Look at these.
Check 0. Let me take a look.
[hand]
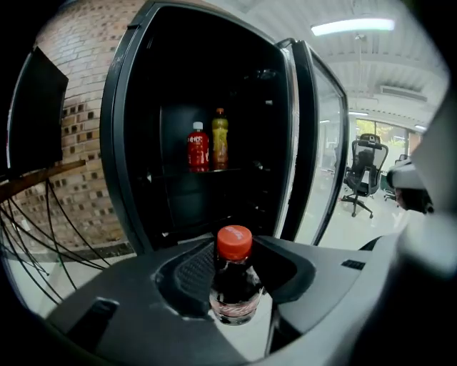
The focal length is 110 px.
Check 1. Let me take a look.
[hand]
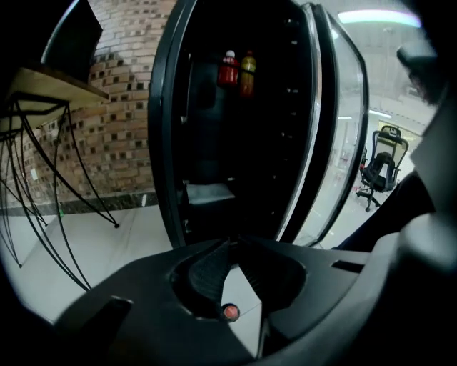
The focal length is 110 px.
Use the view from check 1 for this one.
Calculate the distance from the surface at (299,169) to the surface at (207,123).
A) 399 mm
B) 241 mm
A
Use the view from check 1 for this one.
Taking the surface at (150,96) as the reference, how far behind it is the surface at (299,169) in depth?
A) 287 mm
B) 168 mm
B
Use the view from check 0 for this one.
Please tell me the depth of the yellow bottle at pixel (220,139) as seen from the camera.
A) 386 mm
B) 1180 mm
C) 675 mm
A
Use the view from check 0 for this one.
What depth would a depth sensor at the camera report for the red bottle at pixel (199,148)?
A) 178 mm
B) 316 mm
B
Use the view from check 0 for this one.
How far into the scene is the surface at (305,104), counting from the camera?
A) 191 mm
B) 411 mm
A
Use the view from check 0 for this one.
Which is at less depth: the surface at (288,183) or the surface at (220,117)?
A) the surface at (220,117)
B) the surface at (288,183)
B
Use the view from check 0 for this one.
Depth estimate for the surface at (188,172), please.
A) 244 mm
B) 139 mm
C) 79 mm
A
